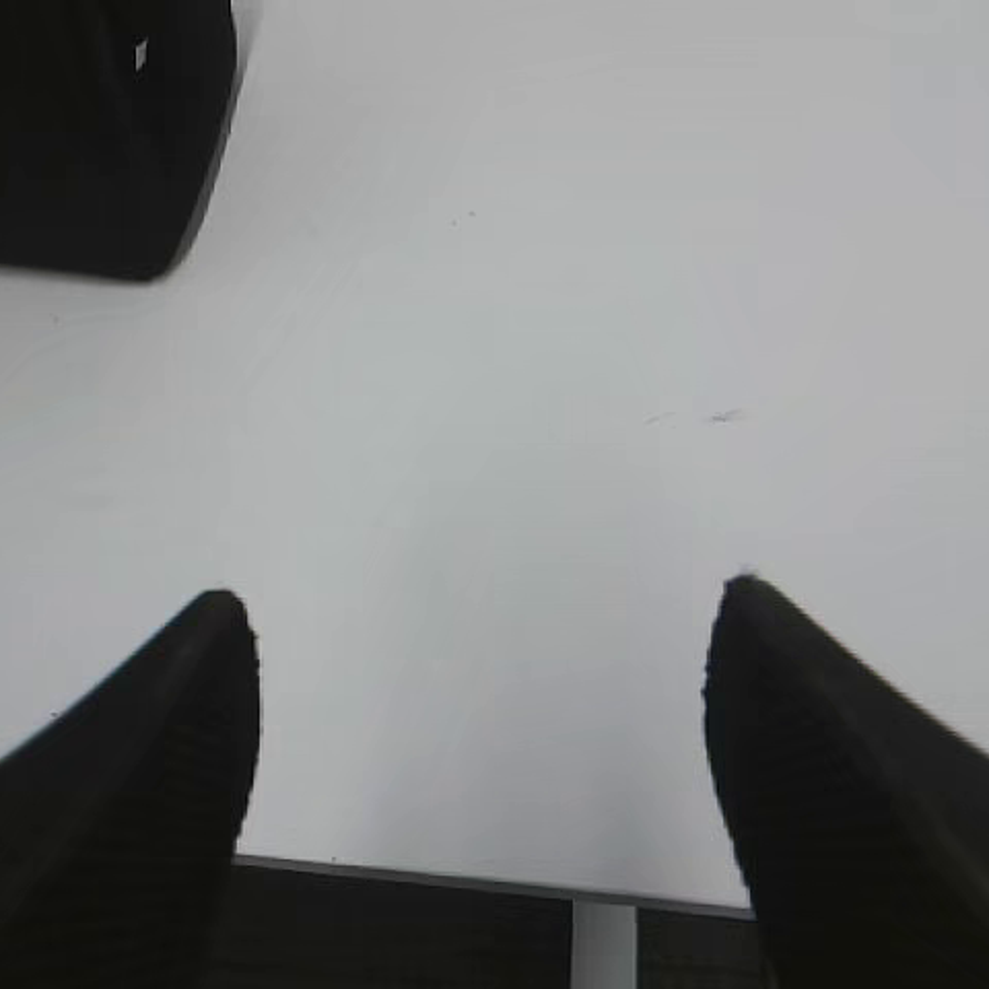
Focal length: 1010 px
How far to the left or right of where the gripper is pointing is the black bag at (31, 137)?
left: 6.4 inches
Along the tool's pointing axis, how far past the tip is the black bag at (31, 137)?
11.7 inches
how much up/down does the arm need to go, in the tool frame, to face the black bag at (31, 137) straight on
up: 1.0 inches
